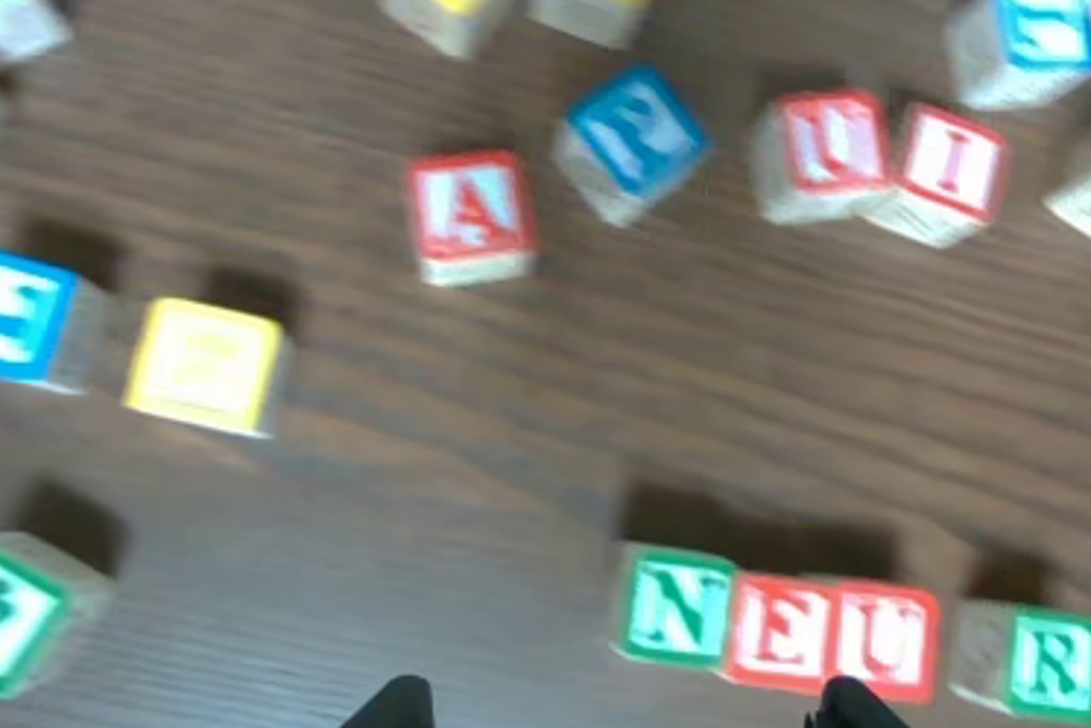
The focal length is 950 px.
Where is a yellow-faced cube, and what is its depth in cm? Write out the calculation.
Location: (209, 361)
Edge pixels: (138, 351), (278, 381)
Span in the image = √((278 − 138)² + (381 − 351)²) = 143 px
Physical span ≈ 3.5 cm
Depth = focal length × physical span / span in the image = 950 × 3.5 / 143 = 23.3 cm
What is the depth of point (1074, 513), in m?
0.317
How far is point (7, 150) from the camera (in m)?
0.269
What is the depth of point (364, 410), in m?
0.280
